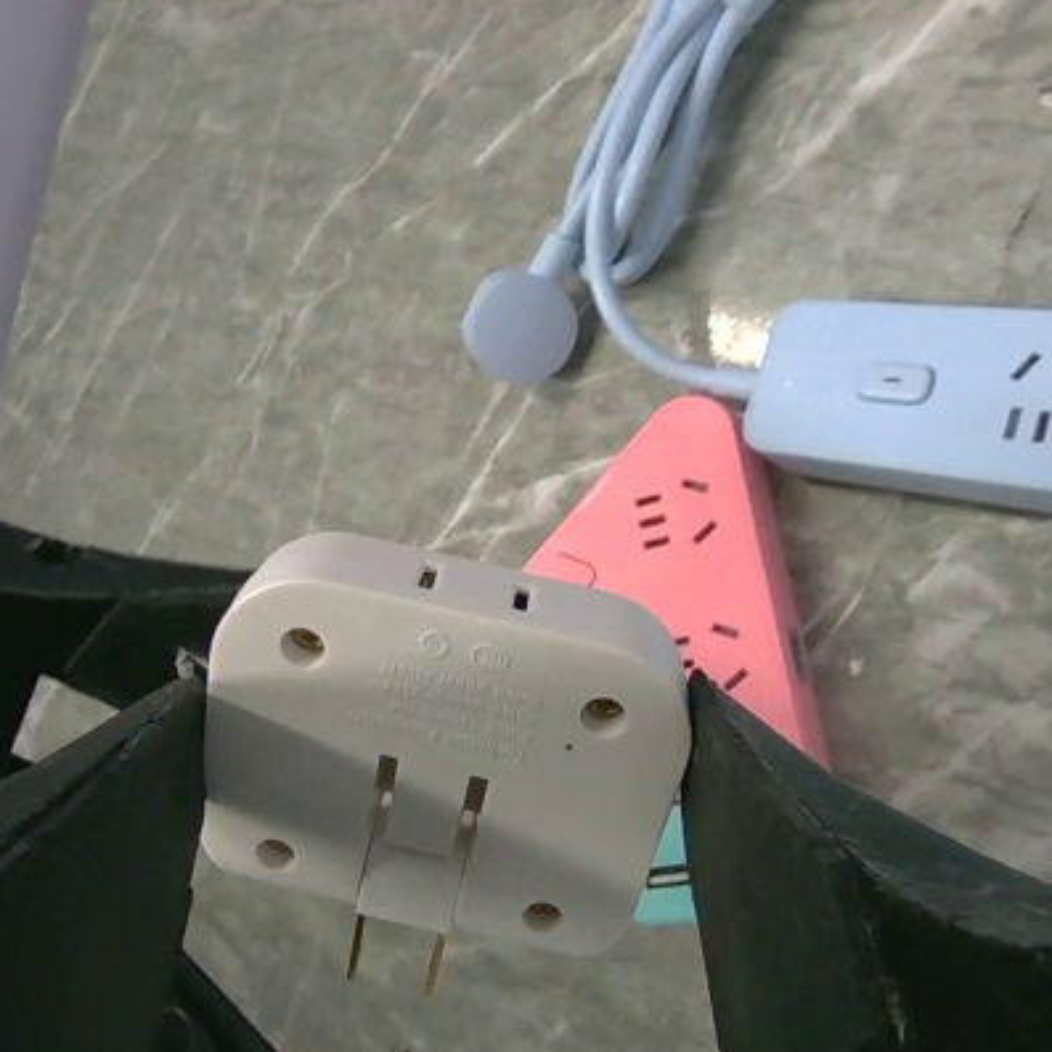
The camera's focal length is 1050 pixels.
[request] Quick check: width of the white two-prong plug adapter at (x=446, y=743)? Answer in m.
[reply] About 0.064m.
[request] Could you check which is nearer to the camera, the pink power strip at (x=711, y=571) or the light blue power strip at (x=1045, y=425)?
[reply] The light blue power strip.
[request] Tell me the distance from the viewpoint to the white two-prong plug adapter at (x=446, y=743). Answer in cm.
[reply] About 13.8cm.
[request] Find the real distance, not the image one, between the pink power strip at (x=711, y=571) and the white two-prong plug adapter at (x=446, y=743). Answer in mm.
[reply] About 168mm.
